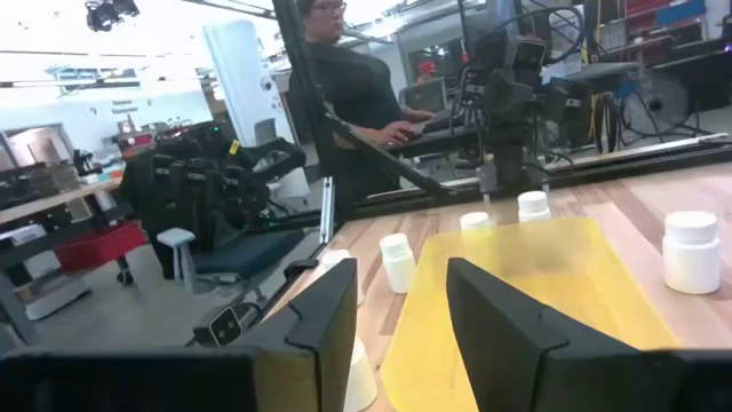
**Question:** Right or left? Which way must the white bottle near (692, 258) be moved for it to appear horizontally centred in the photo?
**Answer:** Left

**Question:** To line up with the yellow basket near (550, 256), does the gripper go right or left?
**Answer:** Right

